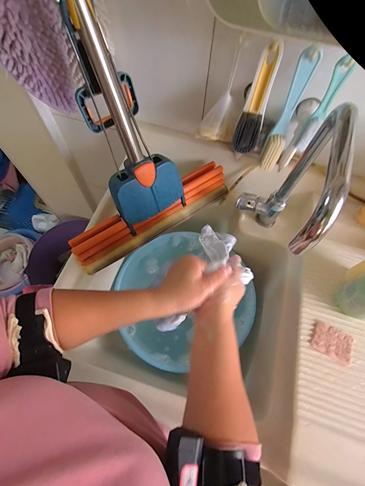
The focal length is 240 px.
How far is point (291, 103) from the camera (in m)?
0.431
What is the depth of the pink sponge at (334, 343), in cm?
43.5
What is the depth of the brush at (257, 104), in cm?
43.3
